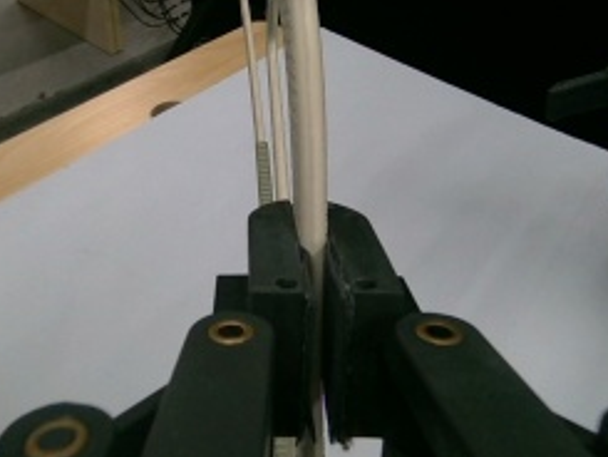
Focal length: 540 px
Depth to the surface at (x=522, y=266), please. 18.0 inches from the camera.
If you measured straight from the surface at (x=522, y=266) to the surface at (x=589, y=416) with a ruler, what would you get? Approximately 4.9 inches.
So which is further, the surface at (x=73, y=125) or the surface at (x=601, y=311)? Farther: the surface at (x=73, y=125)
